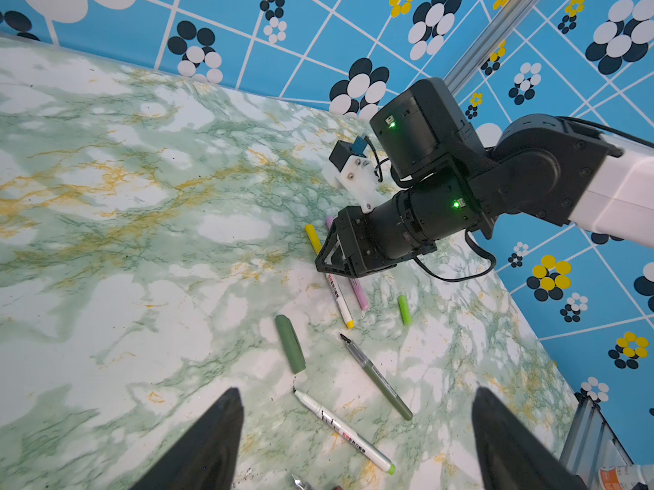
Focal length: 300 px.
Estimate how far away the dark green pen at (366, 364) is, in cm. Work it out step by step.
True size ~ 12.1 cm
Edge pixels: (342, 334), (410, 419)
Apparent size = sqrt((410 - 342)**2 + (419 - 334)**2) = 109 px
Distance = focal length * true size / apparent size = 300 * 12.1 / 109 = 33.3 cm
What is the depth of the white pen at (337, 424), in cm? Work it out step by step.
True size ~ 13.1 cm
Edge pixels: (293, 387), (394, 471)
Apparent size = sqrt((394 - 293)**2 + (471 - 387)**2) = 131 px
Distance = focal length * true size / apparent size = 300 * 13.1 / 131 = 30.0 cm
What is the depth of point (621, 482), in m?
0.471
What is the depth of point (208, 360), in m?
0.268
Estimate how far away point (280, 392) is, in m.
0.289
